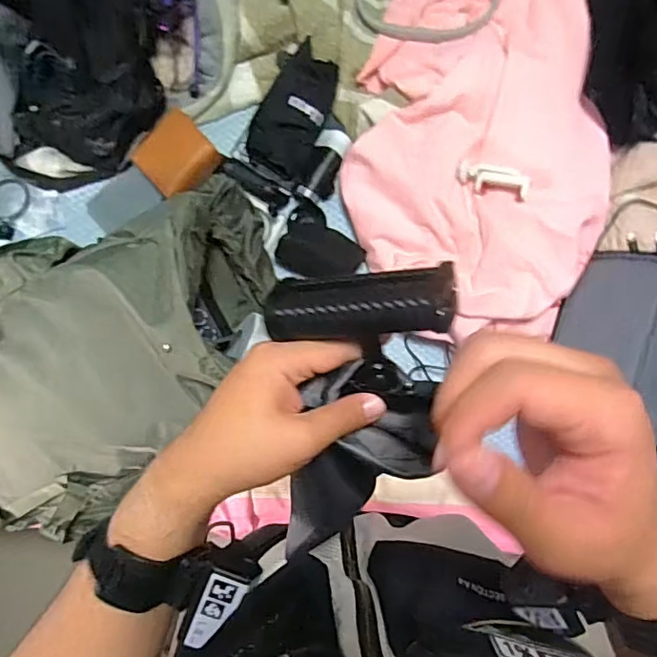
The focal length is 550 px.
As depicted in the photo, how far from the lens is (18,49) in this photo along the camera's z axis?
33.43 inches

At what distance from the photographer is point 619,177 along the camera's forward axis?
0.804 metres

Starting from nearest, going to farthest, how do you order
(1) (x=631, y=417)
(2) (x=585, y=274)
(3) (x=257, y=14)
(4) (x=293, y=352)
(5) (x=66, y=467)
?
(1) (x=631, y=417) → (4) (x=293, y=352) → (5) (x=66, y=467) → (2) (x=585, y=274) → (3) (x=257, y=14)

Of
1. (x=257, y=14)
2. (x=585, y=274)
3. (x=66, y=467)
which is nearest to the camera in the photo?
(x=66, y=467)

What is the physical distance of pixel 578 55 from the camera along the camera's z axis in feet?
2.595

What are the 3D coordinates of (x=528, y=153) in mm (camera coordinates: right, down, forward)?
(286, -240, 810)

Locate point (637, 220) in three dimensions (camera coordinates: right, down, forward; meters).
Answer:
(0.448, -0.150, 0.802)

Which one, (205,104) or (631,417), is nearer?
(631,417)

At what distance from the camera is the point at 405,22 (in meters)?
0.909

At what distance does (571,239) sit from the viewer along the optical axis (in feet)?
2.610

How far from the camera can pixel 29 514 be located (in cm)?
72.4

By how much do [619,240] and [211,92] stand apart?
2.119 feet

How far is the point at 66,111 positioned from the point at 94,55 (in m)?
0.084

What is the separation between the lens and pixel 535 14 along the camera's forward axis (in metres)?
0.832

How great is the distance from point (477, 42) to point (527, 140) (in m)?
0.153

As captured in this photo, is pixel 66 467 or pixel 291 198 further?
pixel 291 198

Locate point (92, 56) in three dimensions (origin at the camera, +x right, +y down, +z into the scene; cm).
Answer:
(-31.6, -35.8, 84.4)

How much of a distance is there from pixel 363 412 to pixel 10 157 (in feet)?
2.695

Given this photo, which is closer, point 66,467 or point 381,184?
point 66,467

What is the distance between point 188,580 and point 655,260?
2.299 ft

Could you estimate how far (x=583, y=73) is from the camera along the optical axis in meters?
0.787

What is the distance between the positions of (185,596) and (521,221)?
0.690 metres

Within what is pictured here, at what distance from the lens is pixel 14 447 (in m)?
0.709
